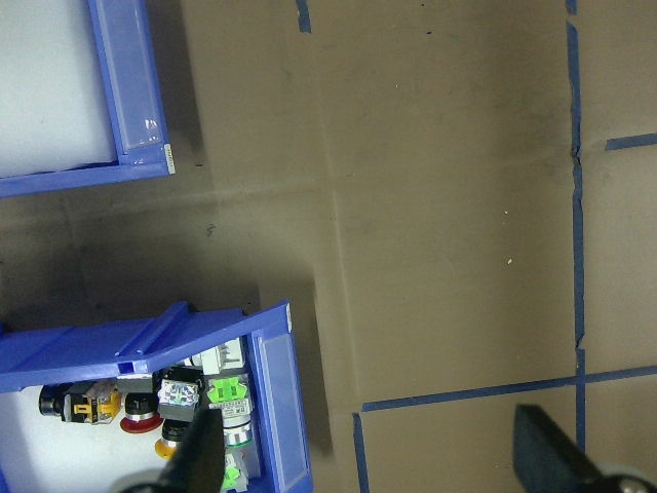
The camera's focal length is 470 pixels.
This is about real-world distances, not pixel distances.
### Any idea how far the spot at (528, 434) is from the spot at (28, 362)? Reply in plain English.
Just about 0.379 m.

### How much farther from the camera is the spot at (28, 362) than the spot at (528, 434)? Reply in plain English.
Estimated 0.236 m.

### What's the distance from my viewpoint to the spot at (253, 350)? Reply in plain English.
It's about 0.422 m away.

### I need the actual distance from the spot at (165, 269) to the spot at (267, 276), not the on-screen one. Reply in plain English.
Roughly 0.100 m.

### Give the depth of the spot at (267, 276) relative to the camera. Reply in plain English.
I'd say 0.469 m.

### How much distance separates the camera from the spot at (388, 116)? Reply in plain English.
Somewhere near 0.439 m.

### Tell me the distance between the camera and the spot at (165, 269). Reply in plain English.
0.466 m or so.

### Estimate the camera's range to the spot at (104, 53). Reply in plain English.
Depth: 0.367 m.

